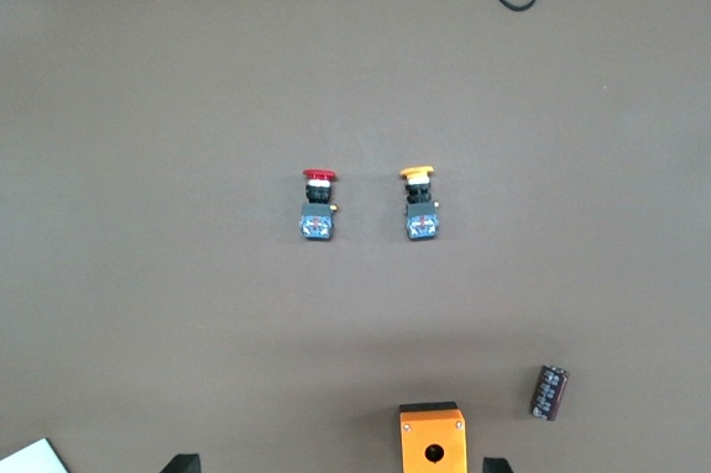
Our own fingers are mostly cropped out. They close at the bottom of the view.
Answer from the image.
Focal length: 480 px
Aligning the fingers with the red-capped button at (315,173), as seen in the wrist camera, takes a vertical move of 15 cm up.
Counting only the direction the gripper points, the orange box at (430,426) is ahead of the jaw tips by 36 cm.
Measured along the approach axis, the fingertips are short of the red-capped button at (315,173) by 40 cm.
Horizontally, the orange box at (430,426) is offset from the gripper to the right.
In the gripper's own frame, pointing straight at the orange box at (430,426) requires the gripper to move down.
